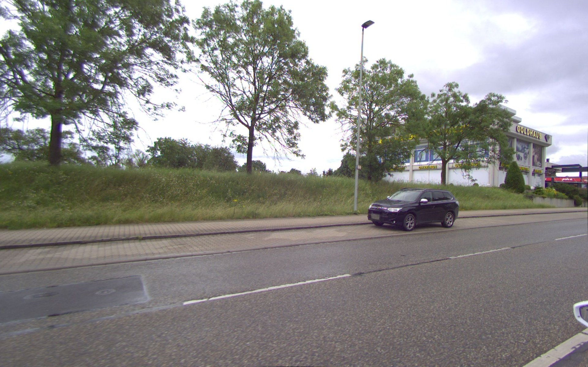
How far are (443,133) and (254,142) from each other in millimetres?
20908

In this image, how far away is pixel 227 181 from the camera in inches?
708

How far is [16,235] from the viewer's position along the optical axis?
331 inches

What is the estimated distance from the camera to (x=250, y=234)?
33.2 ft

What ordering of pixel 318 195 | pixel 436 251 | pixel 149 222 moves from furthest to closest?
1. pixel 318 195
2. pixel 149 222
3. pixel 436 251

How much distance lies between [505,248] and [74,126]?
1992 cm

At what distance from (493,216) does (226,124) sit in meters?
18.0

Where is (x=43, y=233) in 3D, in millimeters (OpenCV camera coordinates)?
(-7296, 1337, 8693)

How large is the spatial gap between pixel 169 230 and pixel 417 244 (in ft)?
25.3

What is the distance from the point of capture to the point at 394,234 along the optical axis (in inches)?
420

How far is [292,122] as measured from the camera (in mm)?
17457

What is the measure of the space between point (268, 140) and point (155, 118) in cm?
786

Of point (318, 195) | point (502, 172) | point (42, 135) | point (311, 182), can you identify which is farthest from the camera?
point (42, 135)

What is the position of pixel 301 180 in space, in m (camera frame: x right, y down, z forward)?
(0.37, -0.36, 20.47)

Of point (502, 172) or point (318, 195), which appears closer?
point (318, 195)

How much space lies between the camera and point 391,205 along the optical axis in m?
11.8

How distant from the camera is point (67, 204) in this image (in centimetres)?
1252

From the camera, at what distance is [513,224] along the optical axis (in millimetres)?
14205

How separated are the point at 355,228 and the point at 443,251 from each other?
442 centimetres

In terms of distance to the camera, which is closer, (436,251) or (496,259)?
(496,259)

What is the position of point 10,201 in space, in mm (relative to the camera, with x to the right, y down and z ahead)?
(-11055, 577, 11656)

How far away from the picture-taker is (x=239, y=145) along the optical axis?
21030 mm

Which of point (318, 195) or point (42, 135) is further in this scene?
point (42, 135)
